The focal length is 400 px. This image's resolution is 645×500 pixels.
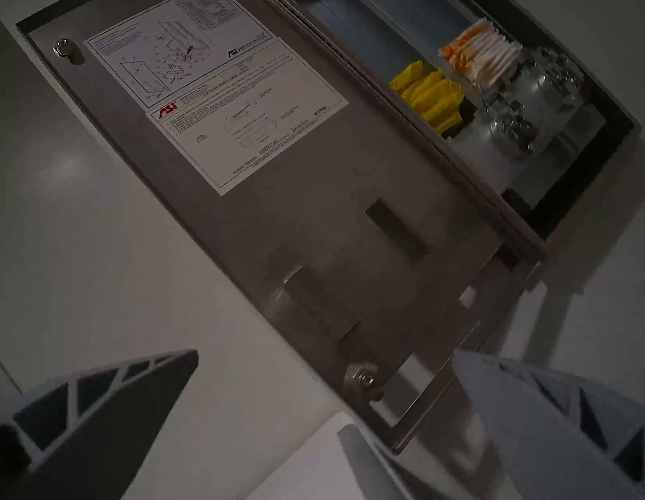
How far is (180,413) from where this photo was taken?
2.296ft

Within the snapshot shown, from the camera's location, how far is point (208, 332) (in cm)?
73.2

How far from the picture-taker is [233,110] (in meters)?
0.46

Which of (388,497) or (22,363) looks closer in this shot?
(388,497)

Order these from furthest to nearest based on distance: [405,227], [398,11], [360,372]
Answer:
[398,11] > [405,227] > [360,372]

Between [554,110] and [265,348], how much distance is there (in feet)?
2.04

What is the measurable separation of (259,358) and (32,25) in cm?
62.5

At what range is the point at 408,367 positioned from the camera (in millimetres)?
486

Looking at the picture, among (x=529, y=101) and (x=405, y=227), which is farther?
(x=529, y=101)

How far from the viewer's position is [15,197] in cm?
74.7

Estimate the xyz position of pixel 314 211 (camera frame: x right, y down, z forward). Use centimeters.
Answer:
(-0.8, -4.3, 44.1)

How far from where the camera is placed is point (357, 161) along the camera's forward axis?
475mm

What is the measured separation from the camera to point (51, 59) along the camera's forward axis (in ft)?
1.39

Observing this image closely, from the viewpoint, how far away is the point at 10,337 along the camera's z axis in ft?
2.26

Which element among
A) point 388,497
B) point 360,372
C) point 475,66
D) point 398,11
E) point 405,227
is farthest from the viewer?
point 398,11

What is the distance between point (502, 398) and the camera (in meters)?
0.09

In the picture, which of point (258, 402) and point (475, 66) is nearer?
point (475, 66)

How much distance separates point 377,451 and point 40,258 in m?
0.72

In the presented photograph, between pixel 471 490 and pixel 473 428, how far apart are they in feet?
0.26

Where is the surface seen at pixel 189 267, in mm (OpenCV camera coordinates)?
(-257, 34, 753)

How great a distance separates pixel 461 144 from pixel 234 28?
337 millimetres

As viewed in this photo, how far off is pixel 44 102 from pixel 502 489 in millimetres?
1105

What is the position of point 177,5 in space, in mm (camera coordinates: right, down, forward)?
(-194, -327, 489)
